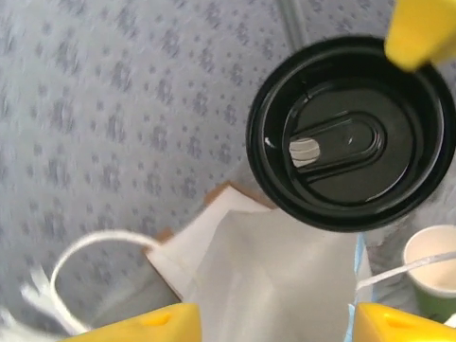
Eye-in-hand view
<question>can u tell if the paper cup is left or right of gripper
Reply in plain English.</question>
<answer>I'd say right.</answer>
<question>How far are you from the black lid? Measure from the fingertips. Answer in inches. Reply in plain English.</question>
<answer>roughly 4.4 inches</answer>
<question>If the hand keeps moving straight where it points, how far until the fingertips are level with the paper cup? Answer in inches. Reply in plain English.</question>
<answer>Looks like 9.7 inches.</answer>
